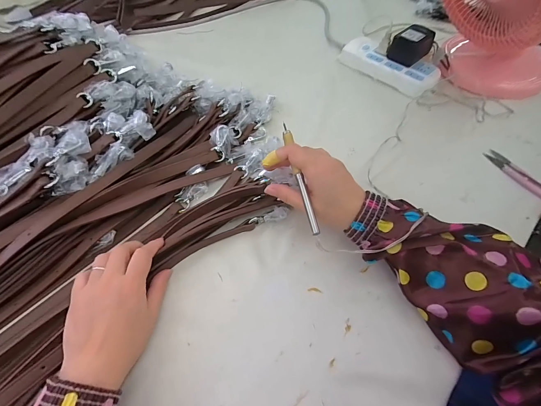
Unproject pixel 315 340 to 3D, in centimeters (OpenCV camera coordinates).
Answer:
(4.7, 14.5, 29.1)

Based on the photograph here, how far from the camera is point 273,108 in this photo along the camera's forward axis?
49.3cm

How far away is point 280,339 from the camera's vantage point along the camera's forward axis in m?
0.292

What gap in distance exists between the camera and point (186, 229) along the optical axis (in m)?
0.348

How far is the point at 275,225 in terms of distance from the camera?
14.24 inches

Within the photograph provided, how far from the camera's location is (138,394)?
0.263 m

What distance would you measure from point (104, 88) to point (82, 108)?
0.045 m

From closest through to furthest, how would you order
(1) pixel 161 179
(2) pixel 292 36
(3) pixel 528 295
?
(3) pixel 528 295 → (1) pixel 161 179 → (2) pixel 292 36

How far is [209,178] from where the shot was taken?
39.8 cm

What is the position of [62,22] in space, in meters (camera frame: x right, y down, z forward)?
(-0.319, -0.276, 0.424)

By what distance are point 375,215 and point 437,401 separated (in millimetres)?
179

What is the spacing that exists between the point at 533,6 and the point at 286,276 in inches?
19.47

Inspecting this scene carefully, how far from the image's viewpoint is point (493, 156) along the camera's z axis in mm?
423

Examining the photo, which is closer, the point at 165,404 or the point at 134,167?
the point at 165,404

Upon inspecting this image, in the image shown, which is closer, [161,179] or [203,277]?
[203,277]

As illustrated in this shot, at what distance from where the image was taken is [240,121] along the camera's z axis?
44.3 cm

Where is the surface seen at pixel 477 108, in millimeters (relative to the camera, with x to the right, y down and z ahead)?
(348, -159, 466)

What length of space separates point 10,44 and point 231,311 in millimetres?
500

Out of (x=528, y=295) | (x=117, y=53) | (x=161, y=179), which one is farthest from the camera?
(x=117, y=53)

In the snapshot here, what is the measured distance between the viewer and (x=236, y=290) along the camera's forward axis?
1.052 ft

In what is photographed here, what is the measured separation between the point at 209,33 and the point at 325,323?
0.647m

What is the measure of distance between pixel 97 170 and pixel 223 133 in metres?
0.176

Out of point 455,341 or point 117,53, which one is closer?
point 455,341
